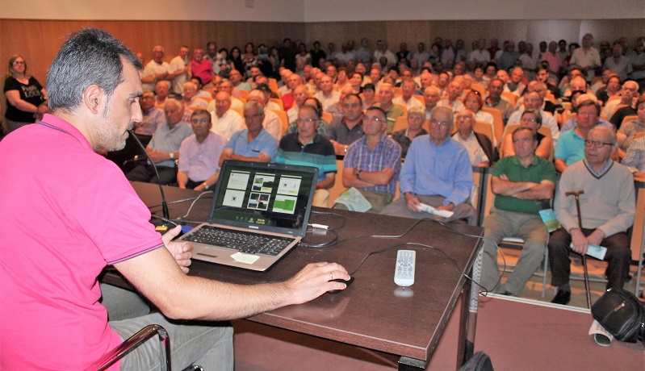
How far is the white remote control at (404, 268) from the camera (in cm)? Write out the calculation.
Edges: (405, 249), (403, 287)
Real size parallel to the image plane ≈ 12.0 cm
Size in the image = √((405 - 403)² + (287 - 249)²) = 38 px
Focal length ≈ 520 px
Distance from the camera = focal length · real size / size in the image = 520 · 12.0 / 38 = 164.2 cm
